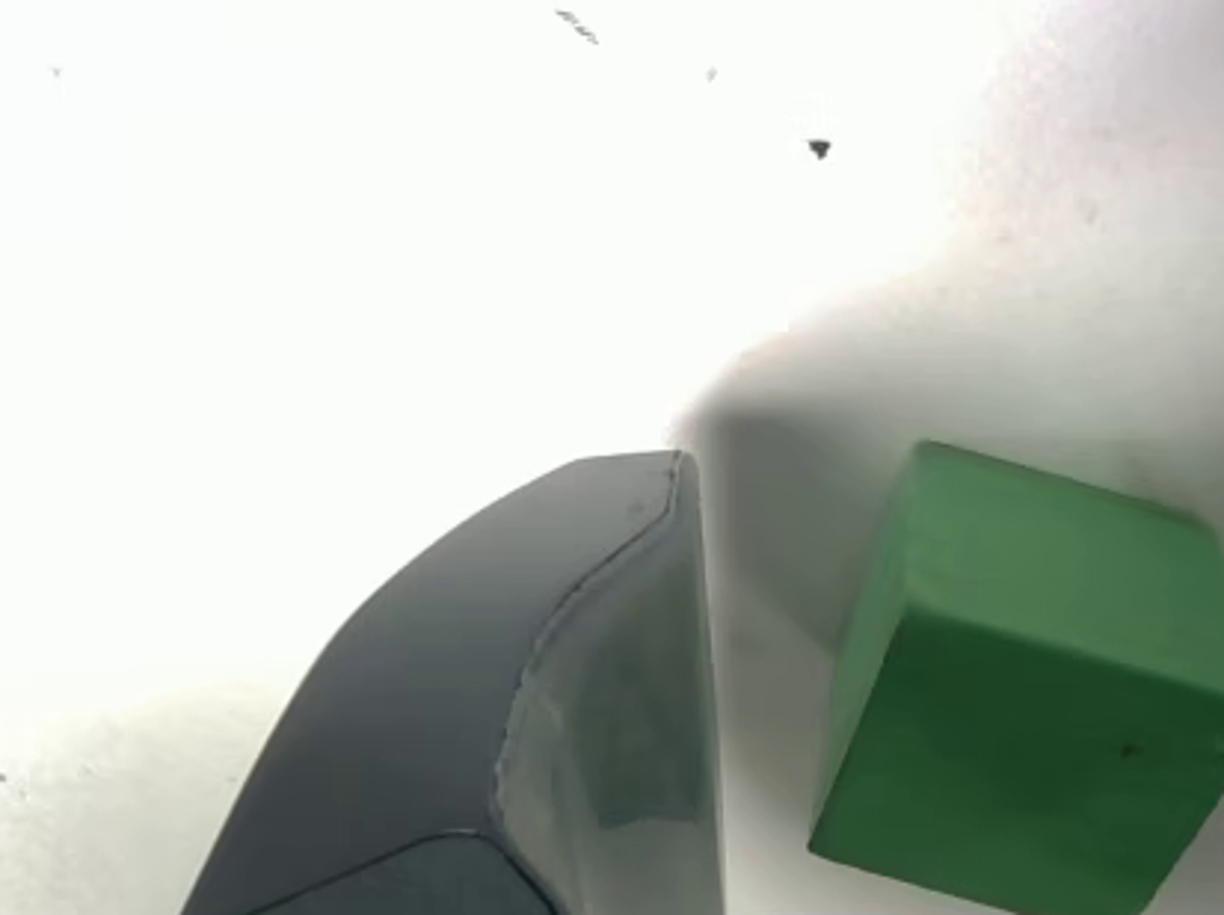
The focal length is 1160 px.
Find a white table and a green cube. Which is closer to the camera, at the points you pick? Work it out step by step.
White table: at (194, 217), depth ≈ 15.6 cm
Green cube: at (1041, 697), depth ≈ 12.1 cm
Compare the depths: 12.1 < 15.6
Closer: green cube
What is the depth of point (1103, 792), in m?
0.125
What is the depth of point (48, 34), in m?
0.146
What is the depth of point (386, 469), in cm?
17.2
